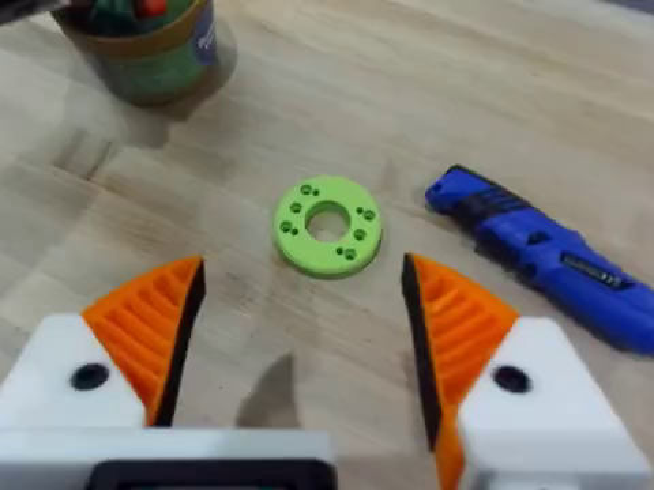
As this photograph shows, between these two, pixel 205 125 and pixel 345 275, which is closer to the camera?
pixel 345 275

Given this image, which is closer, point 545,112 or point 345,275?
point 345,275

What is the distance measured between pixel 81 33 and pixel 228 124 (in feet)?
0.475

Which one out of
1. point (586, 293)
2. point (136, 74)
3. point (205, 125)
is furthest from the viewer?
point (205, 125)

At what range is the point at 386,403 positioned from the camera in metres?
0.378

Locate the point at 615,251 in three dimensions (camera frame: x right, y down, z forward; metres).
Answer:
(0.236, 0.005, 0.429)

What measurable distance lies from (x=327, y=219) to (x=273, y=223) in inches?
1.87

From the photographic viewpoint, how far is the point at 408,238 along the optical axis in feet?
1.408

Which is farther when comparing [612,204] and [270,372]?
[612,204]

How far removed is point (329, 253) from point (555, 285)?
169mm

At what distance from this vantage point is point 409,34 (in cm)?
51.5

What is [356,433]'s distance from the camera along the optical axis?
37.0 centimetres

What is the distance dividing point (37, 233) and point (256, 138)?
21.5 cm

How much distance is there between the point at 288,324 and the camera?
0.399 metres

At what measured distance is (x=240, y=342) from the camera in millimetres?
393

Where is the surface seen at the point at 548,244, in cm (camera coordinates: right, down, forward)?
(16.4, -0.1, 38.6)

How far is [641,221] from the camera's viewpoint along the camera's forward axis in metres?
0.439

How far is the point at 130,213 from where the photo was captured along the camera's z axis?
433mm

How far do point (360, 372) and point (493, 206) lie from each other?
16.7 centimetres

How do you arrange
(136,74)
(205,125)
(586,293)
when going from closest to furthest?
(586,293) < (136,74) < (205,125)

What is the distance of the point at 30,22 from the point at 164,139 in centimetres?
22.4

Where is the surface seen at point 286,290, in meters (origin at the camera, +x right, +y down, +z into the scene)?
(-0.033, 0.038, 0.409)

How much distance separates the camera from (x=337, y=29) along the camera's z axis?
516mm
